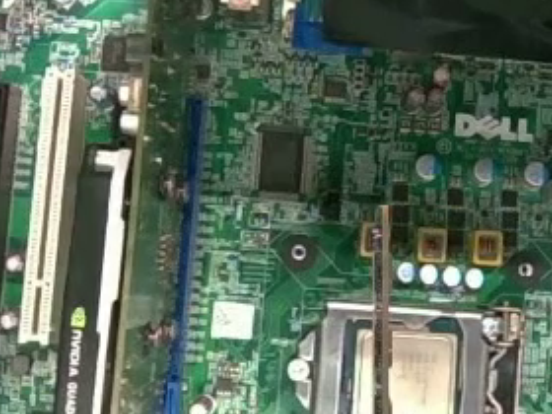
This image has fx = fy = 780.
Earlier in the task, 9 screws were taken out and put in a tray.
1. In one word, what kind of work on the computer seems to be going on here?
Assembly
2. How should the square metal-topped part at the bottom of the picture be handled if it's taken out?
Hold it by its edges and avoid touching the contacts underneath.
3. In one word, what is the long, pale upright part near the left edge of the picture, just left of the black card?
Slot
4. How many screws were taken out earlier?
Earlier, 9 screws were taken out.
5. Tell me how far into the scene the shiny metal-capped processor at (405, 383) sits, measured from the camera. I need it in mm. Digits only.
246
